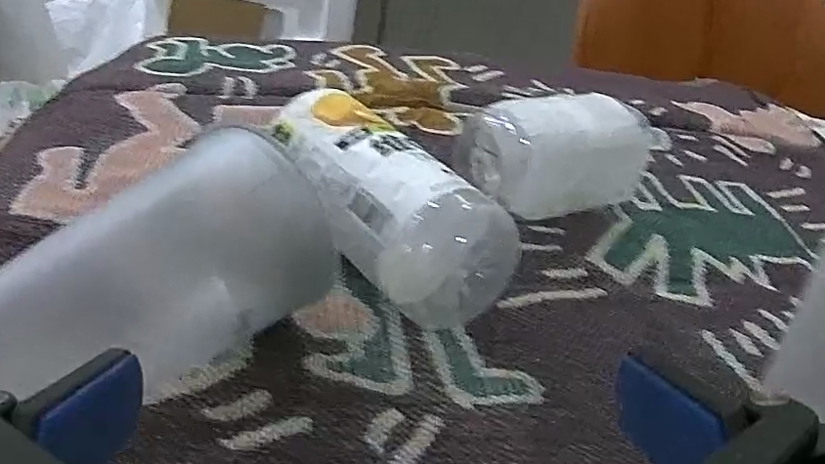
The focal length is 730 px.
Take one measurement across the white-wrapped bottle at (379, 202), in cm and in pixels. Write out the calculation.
Physical size ≈ 13.3 cm
Opposite edges: (275, 122), (498, 295)
Size in the image = √((498 − 275)² + (295 − 122)²) = 282 px
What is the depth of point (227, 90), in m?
0.508
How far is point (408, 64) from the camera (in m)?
0.611
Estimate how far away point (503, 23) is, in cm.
184.9
